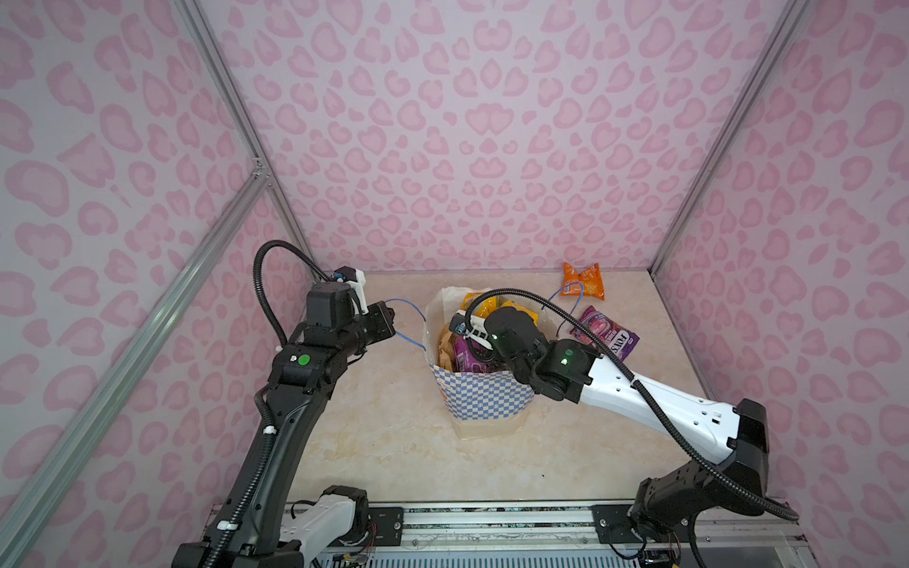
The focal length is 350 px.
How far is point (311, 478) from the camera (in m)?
0.814
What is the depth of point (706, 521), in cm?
76.6
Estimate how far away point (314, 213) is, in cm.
107.5
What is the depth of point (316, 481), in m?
0.806
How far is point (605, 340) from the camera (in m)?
1.026
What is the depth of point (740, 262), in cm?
90.6
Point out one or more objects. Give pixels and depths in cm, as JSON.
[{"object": "diagonal aluminium frame bar", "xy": [143, 344], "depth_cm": 57.7}, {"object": "aluminium corner frame post", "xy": [195, 13], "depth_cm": 68.6}, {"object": "right aluminium corner post", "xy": [794, 11], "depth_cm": 70.2}]
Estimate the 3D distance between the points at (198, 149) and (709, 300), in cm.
133.2
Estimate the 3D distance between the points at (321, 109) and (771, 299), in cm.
114.9
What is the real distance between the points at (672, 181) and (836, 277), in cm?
47.0
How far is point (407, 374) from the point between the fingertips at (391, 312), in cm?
30.8
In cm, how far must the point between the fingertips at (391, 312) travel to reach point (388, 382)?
31.2
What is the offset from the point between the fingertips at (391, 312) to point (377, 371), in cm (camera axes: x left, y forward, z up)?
9.3, 25.5, -17.3
